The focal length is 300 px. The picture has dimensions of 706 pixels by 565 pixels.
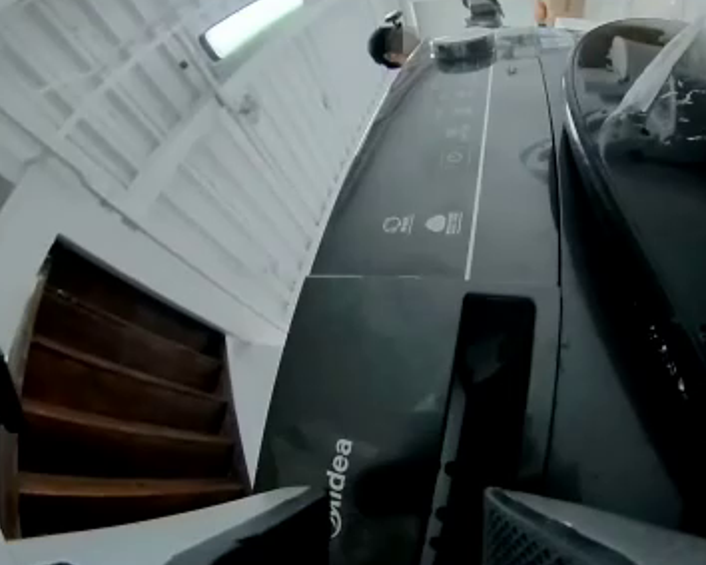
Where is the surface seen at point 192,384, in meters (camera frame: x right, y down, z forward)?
(-1.032, 0.605, 1.757)

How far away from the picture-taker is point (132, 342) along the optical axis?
143.4cm

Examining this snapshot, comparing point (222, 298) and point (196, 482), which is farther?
point (222, 298)

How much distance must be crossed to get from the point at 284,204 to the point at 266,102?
0.91 metres

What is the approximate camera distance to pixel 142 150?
163.0 cm

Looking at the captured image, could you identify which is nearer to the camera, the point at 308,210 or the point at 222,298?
the point at 222,298

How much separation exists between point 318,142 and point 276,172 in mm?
814

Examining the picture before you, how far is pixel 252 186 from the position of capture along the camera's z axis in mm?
2462

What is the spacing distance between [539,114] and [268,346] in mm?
2184

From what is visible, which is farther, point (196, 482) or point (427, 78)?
point (196, 482)

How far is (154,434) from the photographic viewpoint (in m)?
1.23

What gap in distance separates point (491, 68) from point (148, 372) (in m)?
1.90

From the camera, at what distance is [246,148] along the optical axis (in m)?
2.38

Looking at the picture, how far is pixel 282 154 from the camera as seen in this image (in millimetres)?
2767

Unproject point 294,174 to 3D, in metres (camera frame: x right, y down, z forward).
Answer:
(-0.578, -1.050, 2.946)

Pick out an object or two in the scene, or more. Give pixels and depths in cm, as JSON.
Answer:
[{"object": "detergent drawer", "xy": [352, 404], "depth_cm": 10.6}]

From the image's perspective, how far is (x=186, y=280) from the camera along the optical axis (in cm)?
172.4

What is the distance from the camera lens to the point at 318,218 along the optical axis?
3.35 meters
